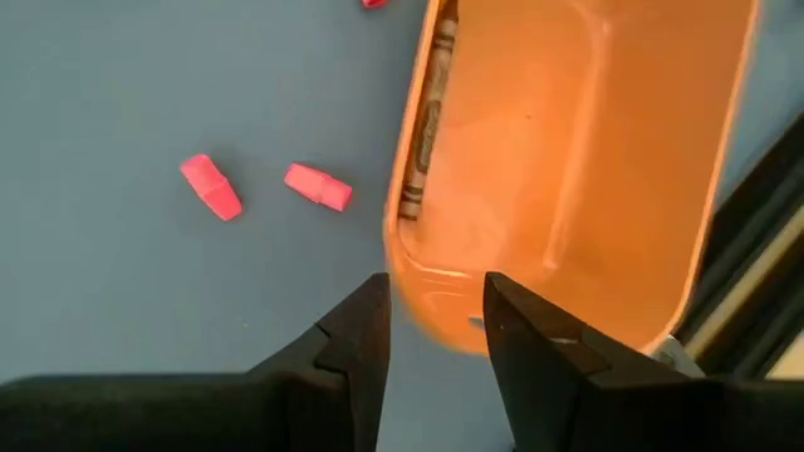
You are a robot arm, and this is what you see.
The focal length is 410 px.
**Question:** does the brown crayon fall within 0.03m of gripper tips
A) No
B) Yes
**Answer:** A

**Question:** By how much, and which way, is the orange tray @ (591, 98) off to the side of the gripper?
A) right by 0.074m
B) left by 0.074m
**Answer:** A

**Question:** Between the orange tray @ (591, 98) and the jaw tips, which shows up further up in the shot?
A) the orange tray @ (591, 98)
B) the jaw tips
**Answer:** A

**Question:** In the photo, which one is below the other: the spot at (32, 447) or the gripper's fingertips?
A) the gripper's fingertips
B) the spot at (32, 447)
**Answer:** B

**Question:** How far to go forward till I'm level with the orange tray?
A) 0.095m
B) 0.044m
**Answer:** A

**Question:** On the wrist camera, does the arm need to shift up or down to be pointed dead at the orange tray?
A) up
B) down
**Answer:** A

